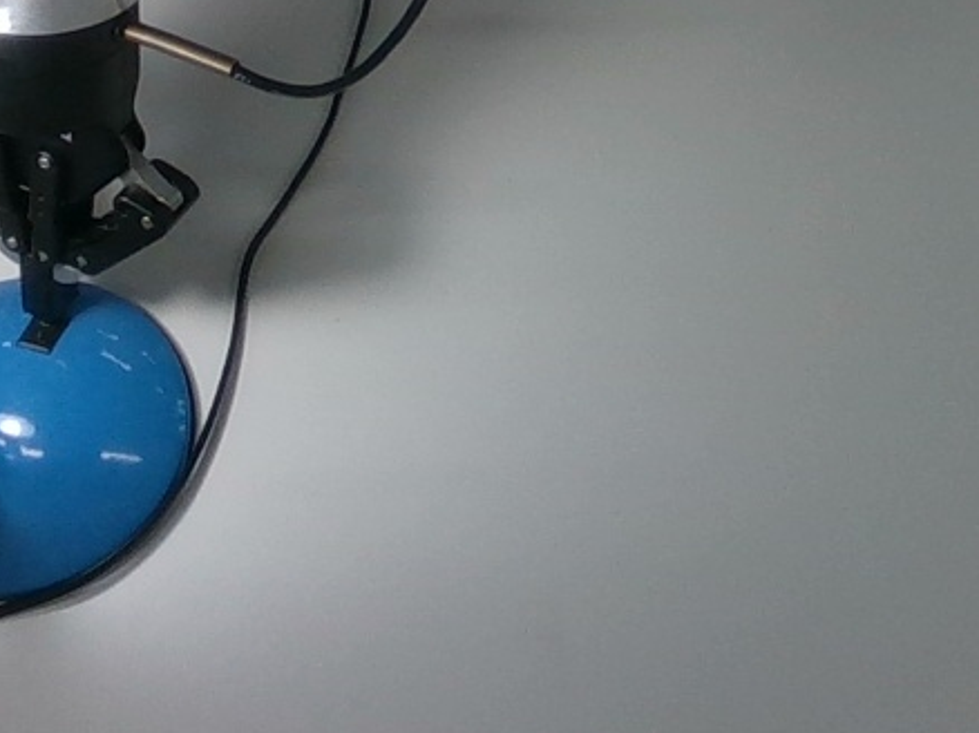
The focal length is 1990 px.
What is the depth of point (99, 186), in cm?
76.8
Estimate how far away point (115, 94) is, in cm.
74.1
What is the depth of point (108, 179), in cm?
76.4
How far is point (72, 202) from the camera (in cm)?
78.0
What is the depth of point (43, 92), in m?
0.72
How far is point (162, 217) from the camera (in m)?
0.77
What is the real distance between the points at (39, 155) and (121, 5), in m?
0.10
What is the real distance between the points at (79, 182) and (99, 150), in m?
0.02
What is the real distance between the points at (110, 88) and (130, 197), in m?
0.06
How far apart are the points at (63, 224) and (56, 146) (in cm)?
4.2
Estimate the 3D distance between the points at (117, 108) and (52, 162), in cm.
3.6
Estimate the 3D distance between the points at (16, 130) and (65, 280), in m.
0.11
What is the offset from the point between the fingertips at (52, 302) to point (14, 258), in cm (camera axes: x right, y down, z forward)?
-1.0, -2.0, -2.1
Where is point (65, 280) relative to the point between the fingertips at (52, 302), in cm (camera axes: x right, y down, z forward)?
1.3, -1.1, -2.5
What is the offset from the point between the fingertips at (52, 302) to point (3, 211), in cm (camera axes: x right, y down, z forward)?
-0.3, -4.0, -5.5
